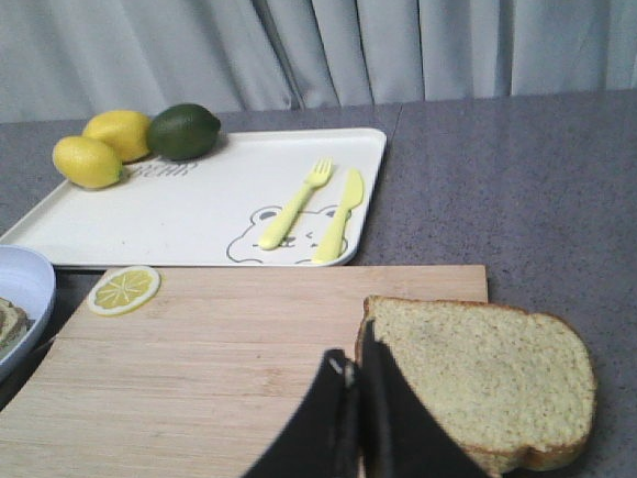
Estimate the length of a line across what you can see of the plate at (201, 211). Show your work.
Physical size ≈ 37.7 cm
Opposite edges: (32, 209), (370, 196)
Size in pixels = √((370 - 32)² + (209 - 196)²) = 338 px
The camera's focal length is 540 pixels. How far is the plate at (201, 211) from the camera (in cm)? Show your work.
Depth = focal length · physical size / size in pixels = 540 · 37.7 / 338 = 60.2 cm
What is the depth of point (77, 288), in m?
0.499
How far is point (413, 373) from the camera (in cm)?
32.9
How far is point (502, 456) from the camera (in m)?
0.280
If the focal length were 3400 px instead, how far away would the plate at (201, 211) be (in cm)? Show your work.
Depth = focal length · physical size / size in pixels = 3400 · 37.7 / 338 = 379.2 cm
